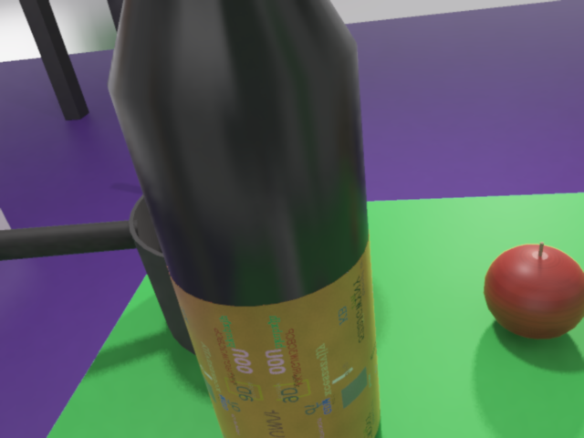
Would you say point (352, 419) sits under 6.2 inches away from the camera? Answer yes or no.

no

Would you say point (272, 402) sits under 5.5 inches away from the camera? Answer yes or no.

no

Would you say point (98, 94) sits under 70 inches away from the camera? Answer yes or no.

no

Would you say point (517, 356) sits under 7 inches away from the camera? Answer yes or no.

no

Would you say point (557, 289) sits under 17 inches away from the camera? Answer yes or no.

yes

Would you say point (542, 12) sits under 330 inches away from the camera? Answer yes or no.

yes

